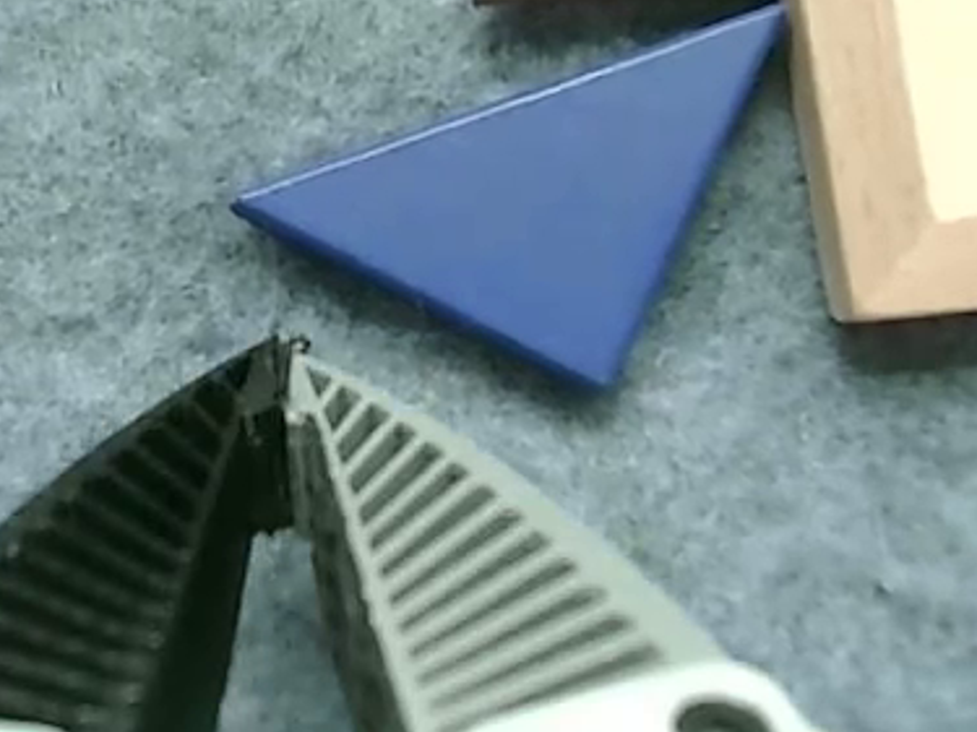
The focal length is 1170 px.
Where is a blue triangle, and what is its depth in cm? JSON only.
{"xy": [532, 207], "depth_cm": 13.0}
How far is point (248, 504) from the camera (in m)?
0.116
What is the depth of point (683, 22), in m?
0.139
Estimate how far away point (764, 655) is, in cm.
12.7
